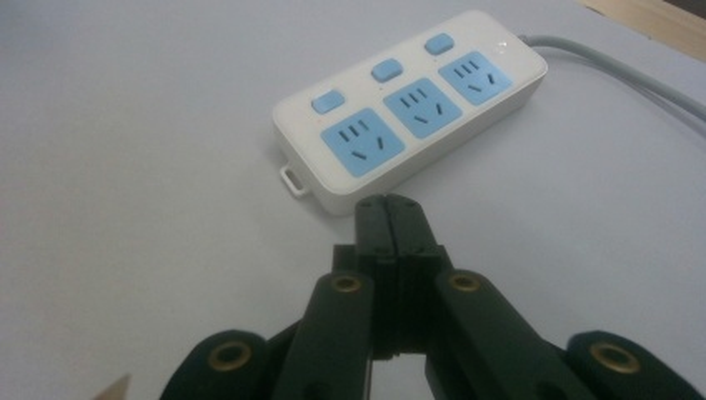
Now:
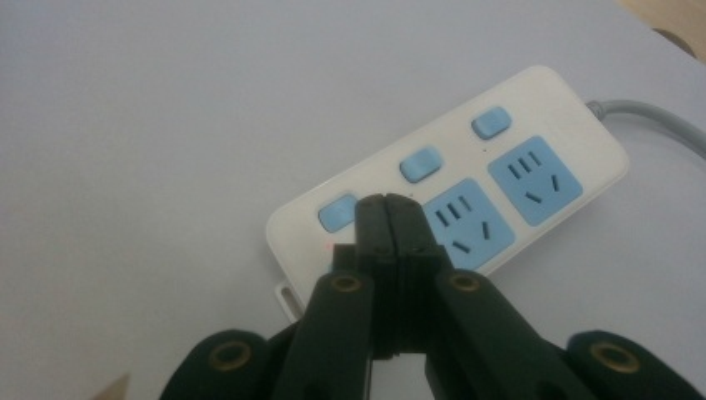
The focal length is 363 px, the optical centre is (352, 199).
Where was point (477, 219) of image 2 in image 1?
[431, 102]
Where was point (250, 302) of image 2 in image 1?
[261, 183]
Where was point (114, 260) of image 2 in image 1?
[154, 159]
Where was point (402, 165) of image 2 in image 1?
[373, 71]
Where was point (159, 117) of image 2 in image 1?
[188, 66]
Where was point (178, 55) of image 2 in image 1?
[203, 26]
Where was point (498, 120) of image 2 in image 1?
[445, 42]
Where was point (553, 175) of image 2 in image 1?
[489, 74]
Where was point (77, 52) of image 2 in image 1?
[126, 27]
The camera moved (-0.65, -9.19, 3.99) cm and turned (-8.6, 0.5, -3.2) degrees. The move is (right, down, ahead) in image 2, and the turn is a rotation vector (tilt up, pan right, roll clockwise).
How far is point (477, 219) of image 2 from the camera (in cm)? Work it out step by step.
Match in image 1: (431, 102)
Lens distortion: small
Without the rotation = (431, 102) rotated by (8.6, -0.5, 3.2) degrees = (439, 46)
Shift in y = 46 - 219 = -173 px
Pixels from centre = 46 - 199 = -153 px
Depth = (focal length · move down - pixels from centre · move ahead) / shift = (363 · (-9.19) - (-153) · 3.99) / (-173) = (-3335.97 - (-610.47)) / (-173) = -2725.5 / (-173) = 15.8 cm
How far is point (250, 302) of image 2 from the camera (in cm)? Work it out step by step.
Match in image 1: (261, 183)
Lens distortion: small
Without the rotation = (261, 183) rotated by (8.6, -0.5, 3.2) degrees = (258, 122)
Shift in y = 122 - 302 = -180 px
Pixels from centre = 122 - 199 = -77 px
Depth = (focal length · move down - pixels from centre · move ahead) / shift = (363 · (-9.19) - (-77) · 3.99) / (-180) = (-3335.97 - (-307.23)) / (-180) = -3028.74 / (-180) = 16.8 cm
